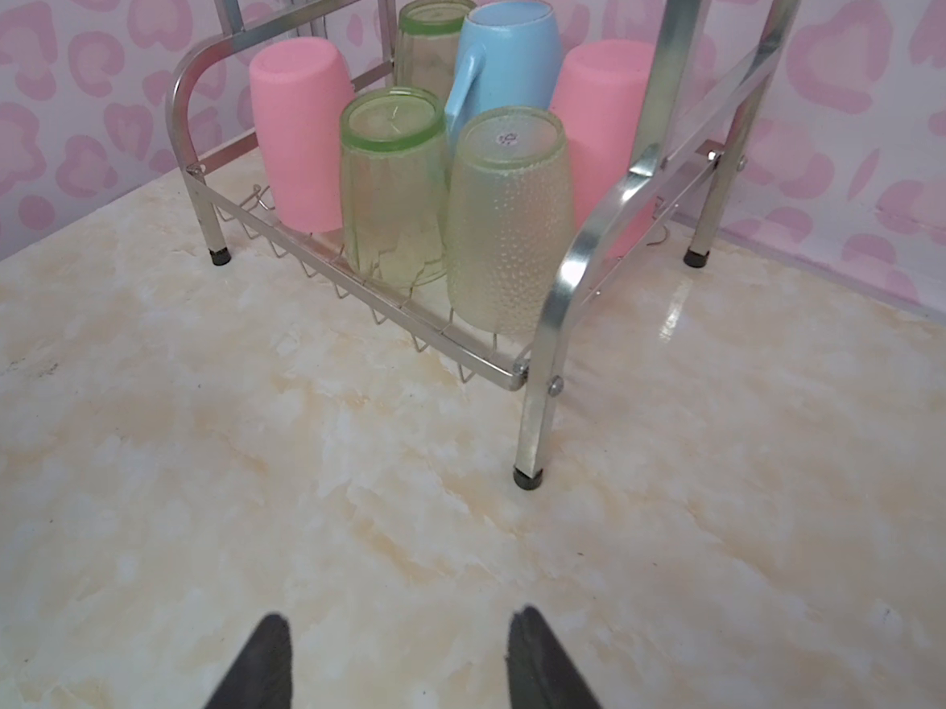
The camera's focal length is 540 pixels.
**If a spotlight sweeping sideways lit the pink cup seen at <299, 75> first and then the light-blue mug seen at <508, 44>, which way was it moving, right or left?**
Right.

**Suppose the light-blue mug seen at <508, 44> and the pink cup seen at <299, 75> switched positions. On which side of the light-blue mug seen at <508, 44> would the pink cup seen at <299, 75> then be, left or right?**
Right.

